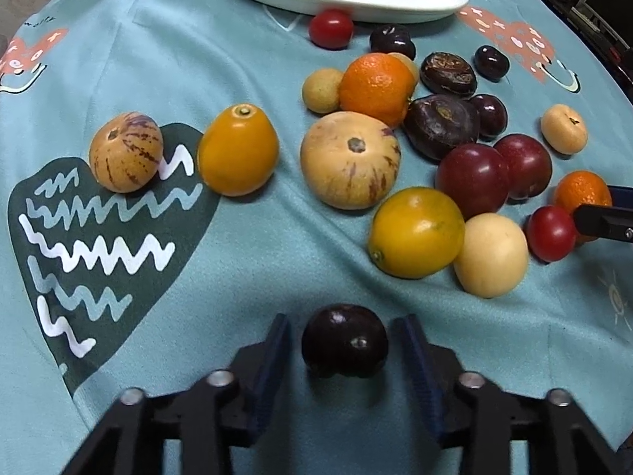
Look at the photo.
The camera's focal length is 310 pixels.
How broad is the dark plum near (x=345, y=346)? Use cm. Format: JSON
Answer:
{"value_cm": 3}
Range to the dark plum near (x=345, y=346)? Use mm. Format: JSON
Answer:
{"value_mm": 103}
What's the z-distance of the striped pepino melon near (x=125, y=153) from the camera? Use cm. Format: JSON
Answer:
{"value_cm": 11}
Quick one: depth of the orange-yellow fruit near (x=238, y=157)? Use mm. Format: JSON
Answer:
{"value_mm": 115}
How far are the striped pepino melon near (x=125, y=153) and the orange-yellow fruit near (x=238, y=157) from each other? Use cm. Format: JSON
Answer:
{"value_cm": 6}
